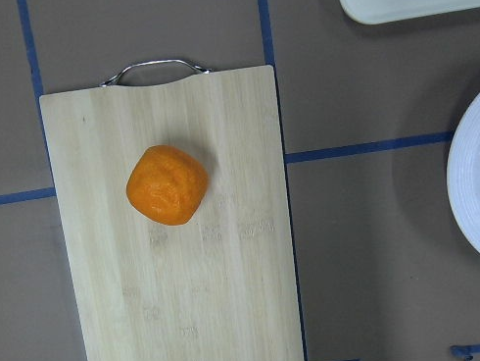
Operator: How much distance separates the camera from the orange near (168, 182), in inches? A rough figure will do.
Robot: Approximately 16 in.
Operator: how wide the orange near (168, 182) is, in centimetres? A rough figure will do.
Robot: Approximately 7 cm.
